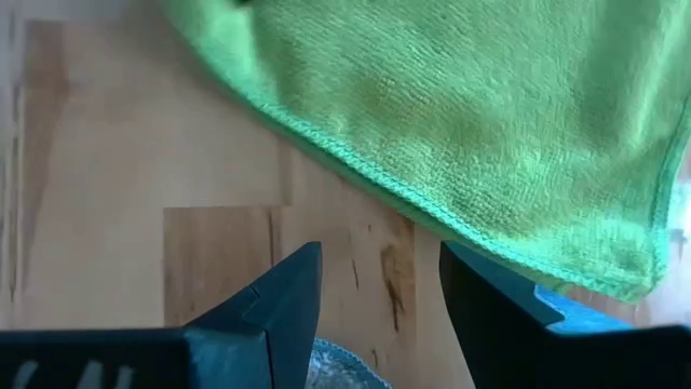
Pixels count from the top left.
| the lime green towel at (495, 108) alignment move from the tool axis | Right: 4 centimeters, up: 4 centimeters. |
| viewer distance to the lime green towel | 13 centimeters. |
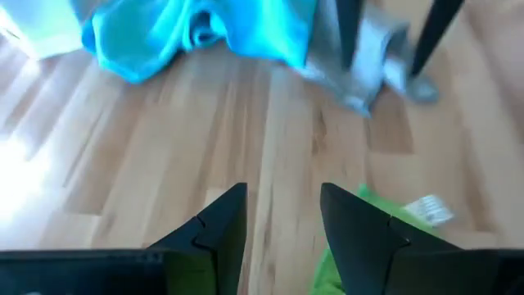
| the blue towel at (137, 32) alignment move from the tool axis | Left: 16 centimeters, up: 8 centimeters. |
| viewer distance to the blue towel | 31 centimeters. |
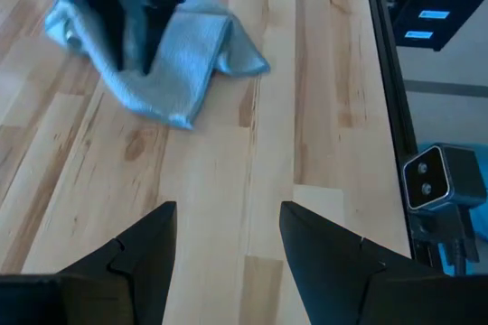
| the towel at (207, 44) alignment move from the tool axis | Left: 1 centimeter, up: 7 centimeters. |
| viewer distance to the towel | 30 centimeters. |
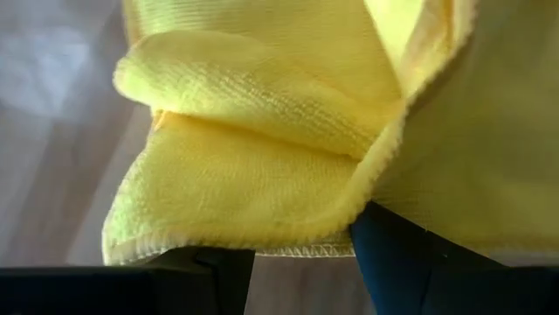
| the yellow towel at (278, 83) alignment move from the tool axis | Left: 1 centimeter, up: 5 centimeters. |
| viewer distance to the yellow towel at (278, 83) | 10 centimeters. |
